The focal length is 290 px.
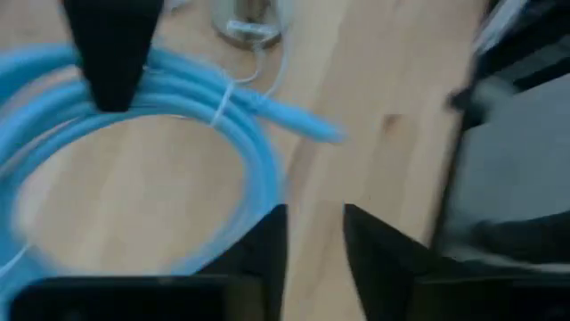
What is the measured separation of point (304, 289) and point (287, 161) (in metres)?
0.144

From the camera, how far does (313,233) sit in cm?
33.0

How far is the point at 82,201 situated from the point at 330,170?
0.910 ft

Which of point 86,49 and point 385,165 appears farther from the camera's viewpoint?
point 385,165

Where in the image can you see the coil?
(152, 116)

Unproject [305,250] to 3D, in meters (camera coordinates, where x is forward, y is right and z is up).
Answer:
(0.327, 0.020, -0.098)

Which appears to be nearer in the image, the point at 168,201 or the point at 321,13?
the point at 168,201

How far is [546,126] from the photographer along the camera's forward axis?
128.2 cm

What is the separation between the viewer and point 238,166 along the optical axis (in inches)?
13.11

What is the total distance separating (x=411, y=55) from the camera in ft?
1.248

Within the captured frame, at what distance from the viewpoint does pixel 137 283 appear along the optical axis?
0.036 m

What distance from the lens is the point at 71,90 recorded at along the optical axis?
0.118 metres

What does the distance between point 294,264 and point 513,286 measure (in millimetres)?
305

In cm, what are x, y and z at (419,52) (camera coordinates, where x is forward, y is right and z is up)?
(38.3, 17.7, 14.8)

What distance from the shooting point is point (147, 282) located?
3.6cm

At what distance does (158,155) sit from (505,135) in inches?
56.58

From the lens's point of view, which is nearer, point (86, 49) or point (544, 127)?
point (86, 49)

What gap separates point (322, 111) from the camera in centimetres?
35.4

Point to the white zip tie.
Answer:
(223,102)
